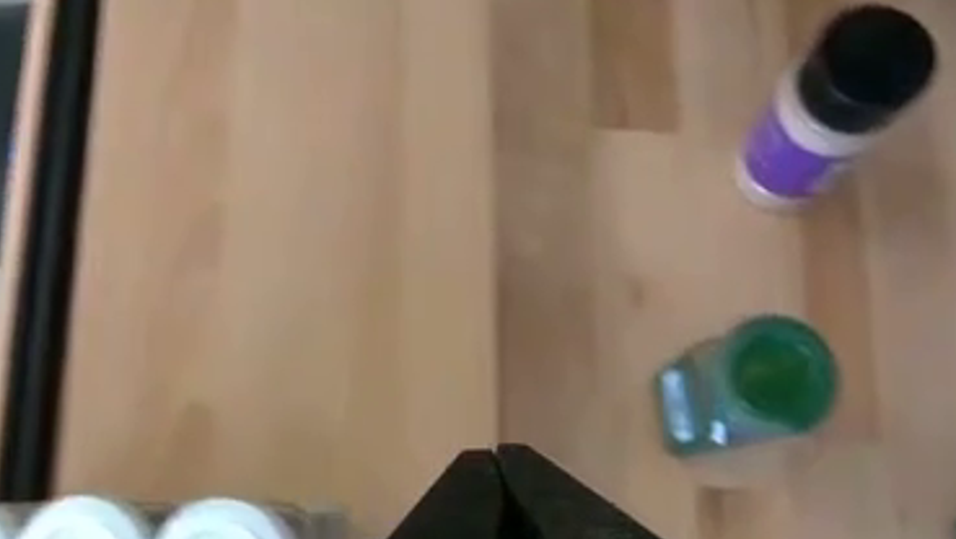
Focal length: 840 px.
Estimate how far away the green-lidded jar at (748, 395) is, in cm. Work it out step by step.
Real size ≈ 4.2 cm
Opposite edges: (735, 326), (758, 441)
Size in pixels = √((758 - 735)² + (441 - 326)²) = 117 px
Distance = focal length · real size / size in pixels = 840 · 4.2 / 117 = 30.2 cm
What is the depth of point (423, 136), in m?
0.40
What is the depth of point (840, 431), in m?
0.39
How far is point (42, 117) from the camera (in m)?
0.45
